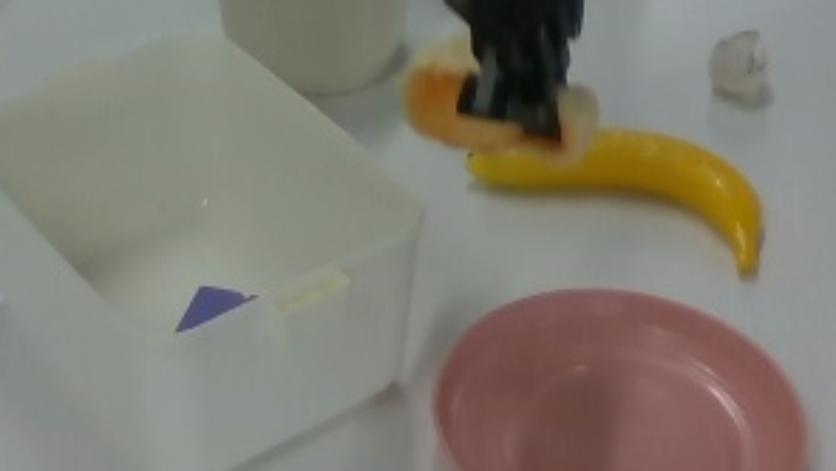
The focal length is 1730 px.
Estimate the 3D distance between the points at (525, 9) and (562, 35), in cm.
7.6
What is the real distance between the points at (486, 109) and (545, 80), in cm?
4.8
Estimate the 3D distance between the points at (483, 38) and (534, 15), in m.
0.031
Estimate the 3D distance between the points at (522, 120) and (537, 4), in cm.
8.0
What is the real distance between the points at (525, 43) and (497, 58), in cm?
1.9
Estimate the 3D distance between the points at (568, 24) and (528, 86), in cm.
3.9
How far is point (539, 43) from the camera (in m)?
0.880
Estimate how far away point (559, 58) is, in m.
0.928
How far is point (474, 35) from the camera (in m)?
0.867
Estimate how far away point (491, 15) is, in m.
0.848
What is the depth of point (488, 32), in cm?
85.9
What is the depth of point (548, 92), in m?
0.922
